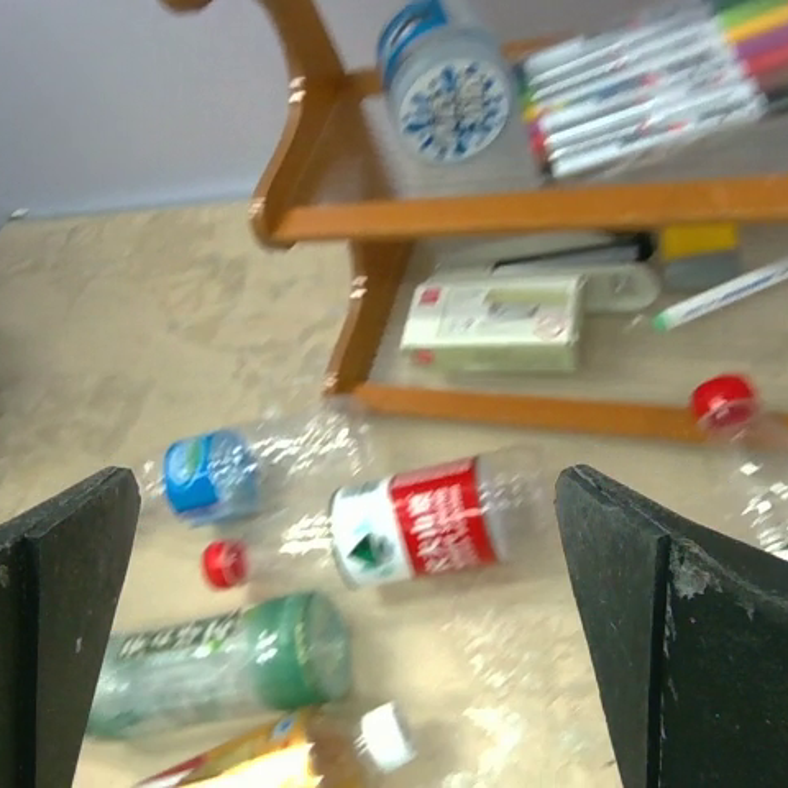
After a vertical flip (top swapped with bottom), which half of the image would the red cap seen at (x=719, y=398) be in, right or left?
right

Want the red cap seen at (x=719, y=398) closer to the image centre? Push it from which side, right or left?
right

